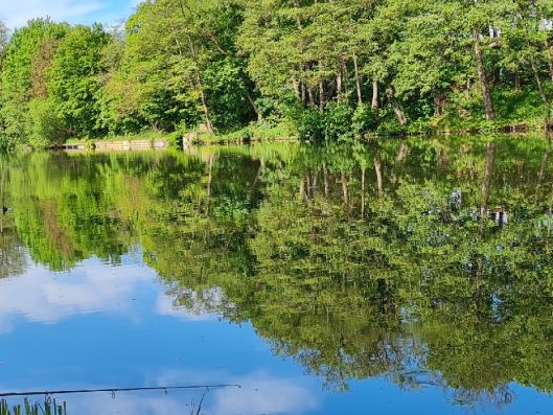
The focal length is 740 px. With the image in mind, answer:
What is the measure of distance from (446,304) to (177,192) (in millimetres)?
17327

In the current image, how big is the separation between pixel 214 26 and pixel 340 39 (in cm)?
1312

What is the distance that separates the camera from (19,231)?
20728 mm

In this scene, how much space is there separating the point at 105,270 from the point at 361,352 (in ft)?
25.6

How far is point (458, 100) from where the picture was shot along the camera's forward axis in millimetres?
45801

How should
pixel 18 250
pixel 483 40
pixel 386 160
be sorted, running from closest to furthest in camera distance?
pixel 18 250 < pixel 386 160 < pixel 483 40

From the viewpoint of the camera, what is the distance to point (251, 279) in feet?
41.7

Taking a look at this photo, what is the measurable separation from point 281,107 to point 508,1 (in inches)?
671

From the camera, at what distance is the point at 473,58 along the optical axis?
4281 cm

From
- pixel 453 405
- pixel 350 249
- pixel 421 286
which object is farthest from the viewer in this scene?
pixel 350 249

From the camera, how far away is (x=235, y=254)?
14824 millimetres

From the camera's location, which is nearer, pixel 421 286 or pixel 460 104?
pixel 421 286

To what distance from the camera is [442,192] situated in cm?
2022

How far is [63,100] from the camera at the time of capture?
2703 inches

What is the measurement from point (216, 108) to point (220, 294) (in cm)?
4719

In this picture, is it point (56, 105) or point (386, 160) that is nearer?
point (386, 160)

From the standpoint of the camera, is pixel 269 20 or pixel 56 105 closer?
pixel 269 20

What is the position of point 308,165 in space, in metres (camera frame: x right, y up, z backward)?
(1.32, 1.73, -31.27)

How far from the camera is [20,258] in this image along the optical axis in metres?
16.8

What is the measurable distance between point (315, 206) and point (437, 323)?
10759mm

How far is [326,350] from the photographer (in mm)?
8772

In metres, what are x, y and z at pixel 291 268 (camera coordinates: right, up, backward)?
(0.25, -1.09, -13.19)

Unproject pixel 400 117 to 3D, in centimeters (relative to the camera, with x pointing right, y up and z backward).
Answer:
(776, 561, -4760)
